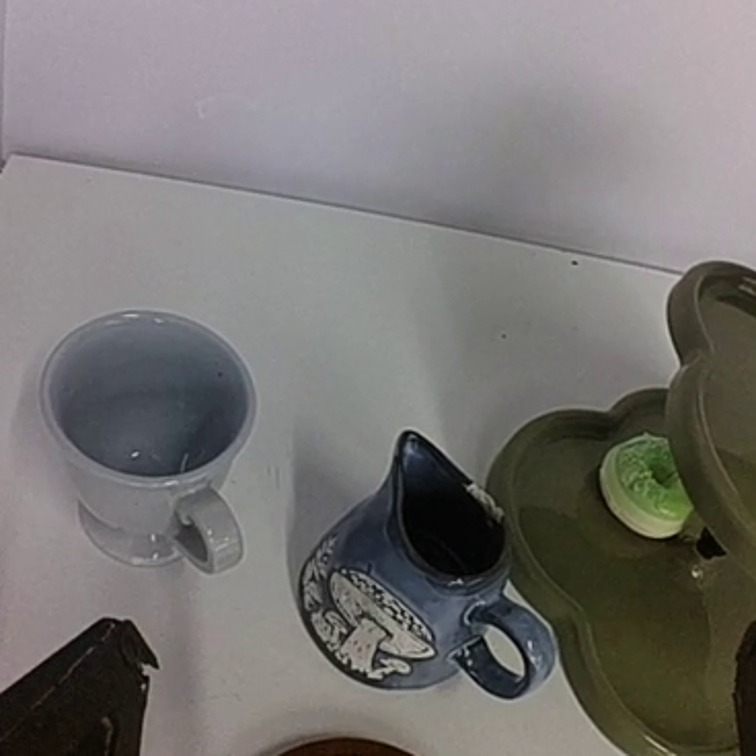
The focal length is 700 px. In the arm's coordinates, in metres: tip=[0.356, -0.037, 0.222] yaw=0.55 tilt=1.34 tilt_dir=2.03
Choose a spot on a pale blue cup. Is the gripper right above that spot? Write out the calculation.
Pale blue cup: pixel (146, 424)
Spot straight below the gripper: below the picture
Error right in the picture ≈ -0.082 m
Error up in the picture ≈ 0.159 m
Picture right, in the arm's axes = (cos(yaw), sin(yaw)) = (cos(0.55), sin(0.55)) = (0.853, 0.523)
Picture up, in the arm's axes = (-sin(yaw), cos(yaw)) = (-0.523, 0.853)
Move = error right × picture right + error up × picture up = -0.082 × (0.853, 0.523) + 0.159 × (-0.523, 0.853) = (-0.153, 0.093) m
New position = tip + move = (0.356, -0.037) + (-0.153, 0.093) = (0.203, 0.056) m
Length of the move = √((-0.153)² + 0.093²) = 0.179 m
Lined up (within 0.02 m)? 0.179 ≥ 0.02, so no
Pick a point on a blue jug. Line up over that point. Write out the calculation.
Blue jug: pixel (405, 578)
Spot straight below the gripper: below the picture
Error right in the picture ≈ 0.038 m
Error up in the picture ≈ 0.096 m
Picture right, in the arm's axes = (cos(yaw), sin(yaw)) = (cos(0.55), sin(0.55)) = (0.853, 0.523)
Picture up, in the arm's axes = (-sin(yaw), cos(yaw)) = (-0.523, 0.853)
Move = error right × picture right + error up × picture up = 0.038 × (0.853, 0.523) + 0.096 × (-0.523, 0.853) = (-0.018, 0.102) m
New position = tip + move = (0.356, -0.037) + (-0.018, 0.102) = (0.338, 0.065) m
Length of the move = √((-0.018)² + 0.102²) = 0.104 m
Lined up before the move (within 0.02 m)? 0.104 ≥ 0.02, so no
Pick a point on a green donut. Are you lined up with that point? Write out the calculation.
Green donut: pixel (648, 485)
Spot straight below the gripper: below the picture
Error right in the picture ≈ 0.200 m
Error up in the picture ≈ 0.206 m
Picture right, in the arm's axes = (cos(yaw), sin(yaw)) = (cos(0.55), sin(0.55)) = (0.853, 0.523)
Picture up, in the arm's axes = (-sin(yaw), cos(yaw)) = (-0.523, 0.853)
Move = error right × picture right + error up × picture up = 0.200 × (0.853, 0.523) + 0.206 × (-0.523, 0.853) = (0.063, 0.280) m
New position = tip + move = (0.356, -0.037) + (0.063, 0.280) = (0.419, 0.243) m
Length of the move = √(0.063² + 0.280²) = 0.287 m
Lined up (within 0.02 m)? 0.287 ≥ 0.02, so no
